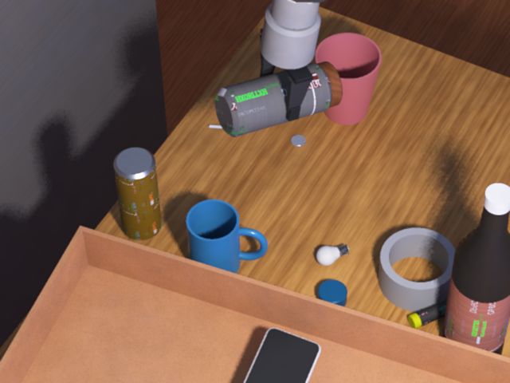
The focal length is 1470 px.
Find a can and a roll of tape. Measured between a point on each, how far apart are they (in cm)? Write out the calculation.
Can: pixel (138, 193), depth ≈ 185.8 cm
Roll of tape: pixel (421, 248), depth ≈ 190.1 cm
Gap across the image ≈ 37.0 cm
Depth gap = 190.1 - 185.8 = 4.3 cm
Distance = √(gap across the image² + depth gap²) = √(37.0² + 4.3²) = 37.2 cm
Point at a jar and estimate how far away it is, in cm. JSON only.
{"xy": [271, 100], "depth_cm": 178.9}
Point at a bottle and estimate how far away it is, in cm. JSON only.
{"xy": [482, 278], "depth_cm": 165.6}
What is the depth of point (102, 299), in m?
1.876
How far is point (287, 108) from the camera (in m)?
1.790
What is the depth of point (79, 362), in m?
1.816
